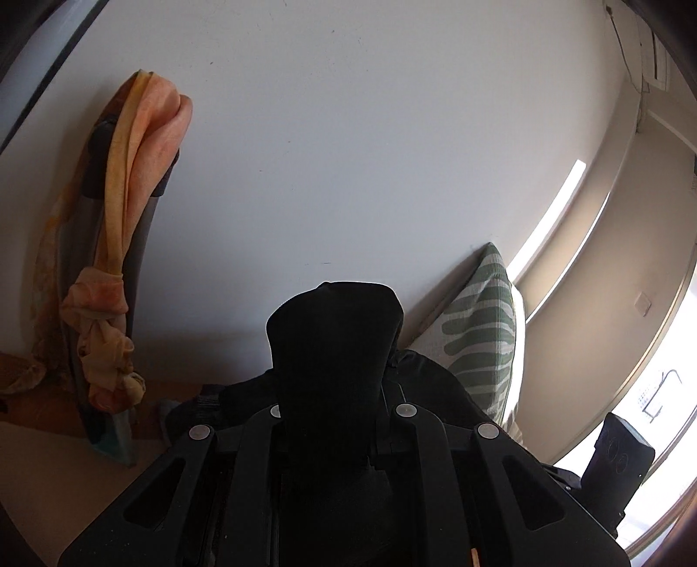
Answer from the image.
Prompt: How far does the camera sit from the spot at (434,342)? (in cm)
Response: 48.2 centimeters

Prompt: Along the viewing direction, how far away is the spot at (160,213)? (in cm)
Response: 17.2 centimeters

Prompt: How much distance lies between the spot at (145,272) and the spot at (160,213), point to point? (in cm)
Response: 6.0 centimeters

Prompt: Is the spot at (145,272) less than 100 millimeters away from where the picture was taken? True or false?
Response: false

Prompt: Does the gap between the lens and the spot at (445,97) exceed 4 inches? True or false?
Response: true

